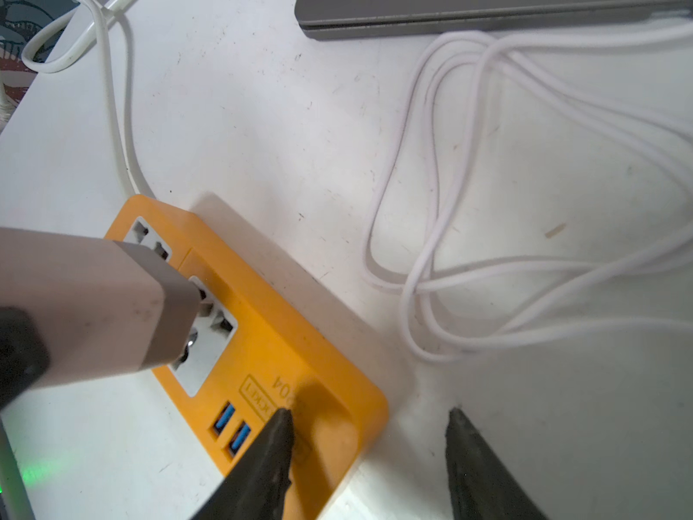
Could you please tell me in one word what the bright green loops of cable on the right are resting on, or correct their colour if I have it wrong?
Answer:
White.
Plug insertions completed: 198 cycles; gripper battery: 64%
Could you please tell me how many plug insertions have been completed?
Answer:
198 cycles.
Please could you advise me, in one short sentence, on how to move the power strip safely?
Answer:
Please hold it by its plastic body, keep clear of the socket openings, and avoid pulling on its cord.
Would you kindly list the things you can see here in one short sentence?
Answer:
I can see a power strip, loops of cable, a pale blocky object at the strip's sockets, a dark flat object at the top, and dark gripper fingers.
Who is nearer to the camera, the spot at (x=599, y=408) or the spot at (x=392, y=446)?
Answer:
The spot at (x=599, y=408).
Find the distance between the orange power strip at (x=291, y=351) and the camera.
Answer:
Roughly 10.4 centimeters.
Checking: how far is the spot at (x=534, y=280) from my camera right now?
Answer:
Roughly 10.3 centimeters.
